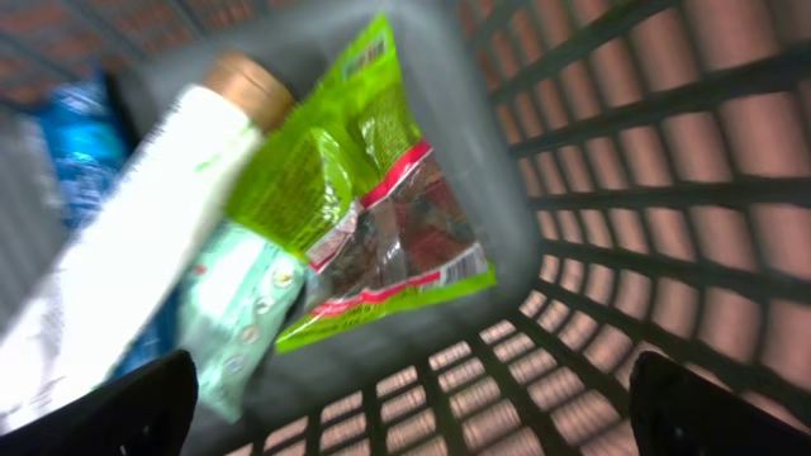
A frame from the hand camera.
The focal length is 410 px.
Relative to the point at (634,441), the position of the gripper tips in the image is higher.
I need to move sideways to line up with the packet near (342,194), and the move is 35 mm to the left.
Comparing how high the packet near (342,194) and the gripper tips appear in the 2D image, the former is higher.
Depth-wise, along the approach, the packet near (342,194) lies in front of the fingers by 138 mm.
